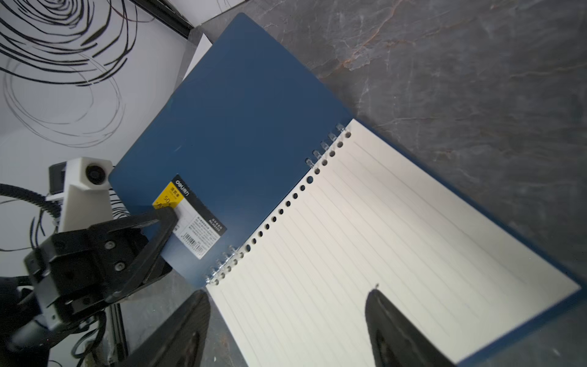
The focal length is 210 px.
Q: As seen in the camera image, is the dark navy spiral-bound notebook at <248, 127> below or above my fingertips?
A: In the camera image, the dark navy spiral-bound notebook at <248, 127> is above the fingertips.
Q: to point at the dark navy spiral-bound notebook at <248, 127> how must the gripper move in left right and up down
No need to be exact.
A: The in-plane displacement between the gripper axis and the dark navy spiral-bound notebook at <248, 127> amounts to 4 cm left and 5 cm up.
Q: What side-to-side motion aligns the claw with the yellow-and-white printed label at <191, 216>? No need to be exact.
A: The left/right displacement of the yellow-and-white printed label at <191, 216> relative to the tool tip is 9 cm left.
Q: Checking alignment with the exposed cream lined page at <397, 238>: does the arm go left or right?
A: With the gripper as reference, the exposed cream lined page at <397, 238> sits to the right.
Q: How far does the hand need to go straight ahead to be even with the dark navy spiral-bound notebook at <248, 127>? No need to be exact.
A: The approach depth from the fingertips to the dark navy spiral-bound notebook at <248, 127> is about 13 cm.
